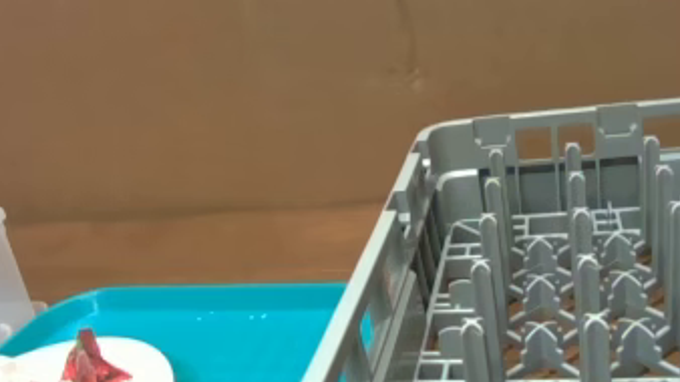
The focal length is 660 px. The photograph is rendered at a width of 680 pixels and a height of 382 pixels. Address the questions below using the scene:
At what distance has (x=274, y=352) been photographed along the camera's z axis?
0.443 m

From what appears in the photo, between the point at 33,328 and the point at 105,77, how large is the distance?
281 millimetres

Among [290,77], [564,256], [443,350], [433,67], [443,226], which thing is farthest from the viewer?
[290,77]

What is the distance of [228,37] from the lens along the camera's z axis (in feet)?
2.094

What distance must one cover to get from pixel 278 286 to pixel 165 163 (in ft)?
0.926

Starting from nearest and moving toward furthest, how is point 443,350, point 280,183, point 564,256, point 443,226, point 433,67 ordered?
1. point 443,350
2. point 564,256
3. point 443,226
4. point 433,67
5. point 280,183

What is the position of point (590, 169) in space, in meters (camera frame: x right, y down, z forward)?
(0.196, -0.017, 0.493)

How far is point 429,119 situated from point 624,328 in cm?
30.8

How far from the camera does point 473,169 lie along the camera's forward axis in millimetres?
517

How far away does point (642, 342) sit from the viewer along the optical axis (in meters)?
0.337

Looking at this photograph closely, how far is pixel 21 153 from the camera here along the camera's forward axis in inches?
30.89

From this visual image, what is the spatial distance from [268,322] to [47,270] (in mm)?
303

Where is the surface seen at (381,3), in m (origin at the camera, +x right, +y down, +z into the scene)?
(0.038, -0.163, 0.579)

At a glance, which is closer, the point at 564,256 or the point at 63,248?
the point at 564,256

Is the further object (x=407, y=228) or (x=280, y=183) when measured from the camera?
(x=280, y=183)

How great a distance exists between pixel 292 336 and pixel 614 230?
252 millimetres

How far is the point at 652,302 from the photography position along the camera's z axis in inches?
15.86

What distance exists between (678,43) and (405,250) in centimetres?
31.2

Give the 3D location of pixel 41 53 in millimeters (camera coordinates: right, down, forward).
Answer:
(-303, -140, 716)

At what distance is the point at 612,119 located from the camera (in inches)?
18.74

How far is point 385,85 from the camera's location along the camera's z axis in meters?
0.608

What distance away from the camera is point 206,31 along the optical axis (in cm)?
64.3
